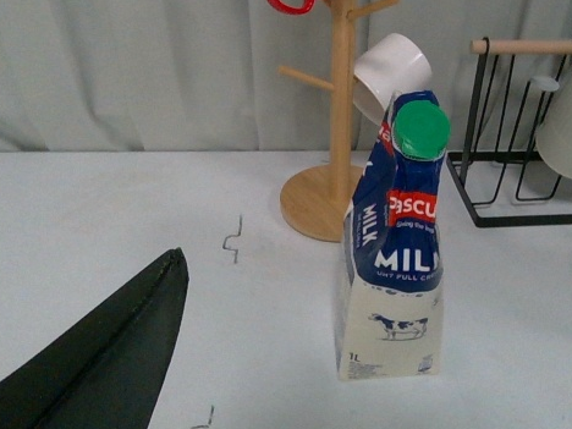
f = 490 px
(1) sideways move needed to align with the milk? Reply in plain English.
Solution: 25 mm right, more or less.
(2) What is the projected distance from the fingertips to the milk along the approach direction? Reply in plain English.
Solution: 131 mm along the approach axis.
